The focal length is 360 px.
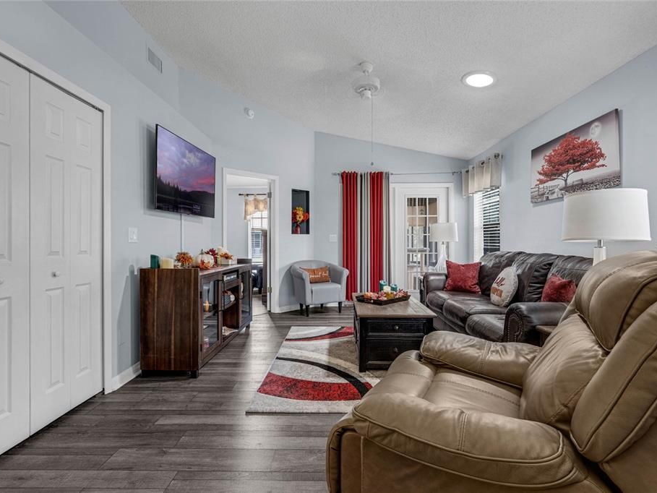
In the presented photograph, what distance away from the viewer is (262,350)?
362 centimetres

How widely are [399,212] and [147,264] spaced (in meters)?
4.31

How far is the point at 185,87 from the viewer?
4.10 m

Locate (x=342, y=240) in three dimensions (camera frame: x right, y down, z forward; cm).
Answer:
(24, -10, 610)

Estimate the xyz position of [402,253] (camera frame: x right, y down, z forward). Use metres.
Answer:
(1.27, 0.12, 6.32)

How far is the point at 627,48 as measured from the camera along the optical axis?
2637mm

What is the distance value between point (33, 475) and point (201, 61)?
3.73 m

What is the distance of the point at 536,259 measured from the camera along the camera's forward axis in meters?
3.62

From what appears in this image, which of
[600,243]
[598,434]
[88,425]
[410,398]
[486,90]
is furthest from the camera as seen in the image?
[486,90]

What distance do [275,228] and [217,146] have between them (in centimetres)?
142

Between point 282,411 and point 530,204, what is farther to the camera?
point 530,204

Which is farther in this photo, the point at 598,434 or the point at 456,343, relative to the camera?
the point at 456,343

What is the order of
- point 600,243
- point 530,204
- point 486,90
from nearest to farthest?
1. point 600,243
2. point 486,90
3. point 530,204

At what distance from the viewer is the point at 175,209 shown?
3.41m

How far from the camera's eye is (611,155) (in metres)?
3.02

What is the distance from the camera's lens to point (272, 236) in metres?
5.42

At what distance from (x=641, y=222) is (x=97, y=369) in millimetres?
3673

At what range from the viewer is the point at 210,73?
4152 mm

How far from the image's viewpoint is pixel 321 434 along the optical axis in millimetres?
2033

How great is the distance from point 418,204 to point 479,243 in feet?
3.93

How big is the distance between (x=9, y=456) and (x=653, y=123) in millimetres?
4427

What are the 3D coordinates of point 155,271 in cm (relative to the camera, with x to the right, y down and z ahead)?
(-138, 20, 289)

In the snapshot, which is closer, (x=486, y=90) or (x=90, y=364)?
(x=90, y=364)
